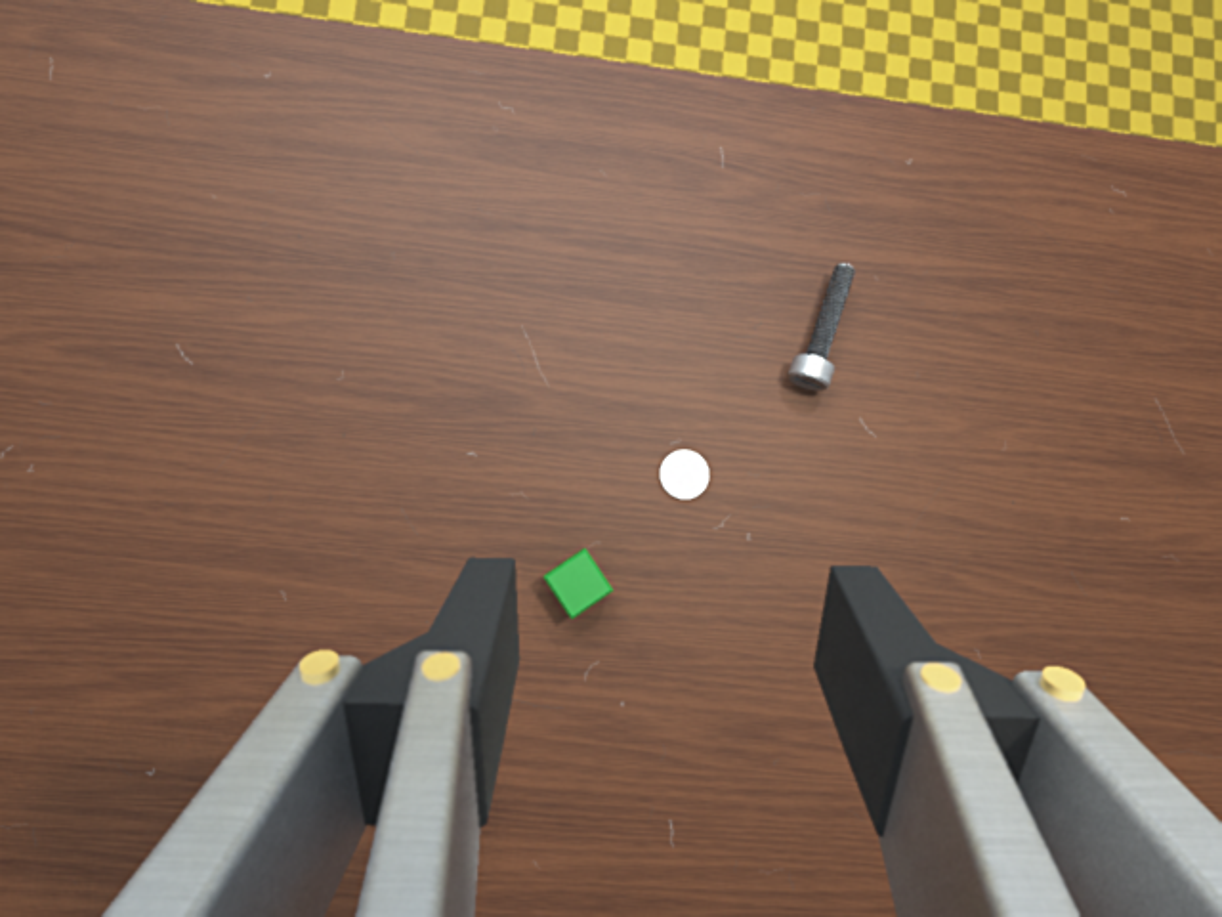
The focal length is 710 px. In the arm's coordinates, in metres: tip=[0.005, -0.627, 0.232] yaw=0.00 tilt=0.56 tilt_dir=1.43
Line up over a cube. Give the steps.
Cube: at (577, 583)
Going straight down, the gripper lands at: (591, 570)
Offset right in the picture ≈ -0.007 m
Offset up in the picture ≈ -0.007 m
Picture right, in the arm's axes = (cos(yaw), sin(yaw)) = (cos(0.00), sin(0.00)) = (1.000, 0.000)
Picture up, in the arm's axes = (-sin(yaw), cos(yaw)) = (0.000, 1.000)
Move = offset right * picture right + offset up * picture up = -0.007 * (1.000, 0.000) + (-0.007) * (0.000, 1.000) = (-0.007, -0.007) m
New position = tip + move = (0.005, -0.627) + (-0.007, -0.007) = (-0.002, -0.634) m
Length of the move = sqrt((-0.007)^2 + (-0.007)^2) = 0.010 m
Lined up before the move (within 0.02 m)? 0.010 < 0.02, so yes
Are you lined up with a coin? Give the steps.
Coin: at (684, 474)
Going straight down, the gripper lands at: (591, 570)
Offset right in the picture ≈ 0.050 m
Offset up in the picture ≈ 0.050 m
Picture right, in the arm's axes = (cos(yaw), sin(yaw)) = (cos(0.00), sin(0.00)) = (1.000, 0.000)
Picture up, in the arm's axes = (-sin(yaw), cos(yaw)) = (0.000, 1.000)
Move = offset right * picture right + offset up * picture up = 0.050 * (1.000, 0.000) + 0.050 * (0.000, 1.000) = (0.050, 0.050) m
New position = tip + move = (0.005, -0.627) + (0.050, 0.050) = (0.055, -0.577) m
Length of the move = sqrt(0.050^2 + 0.050^2) = 0.071 m
Lined up (within 0.02 m)? 0.071 >= 0.02, so no
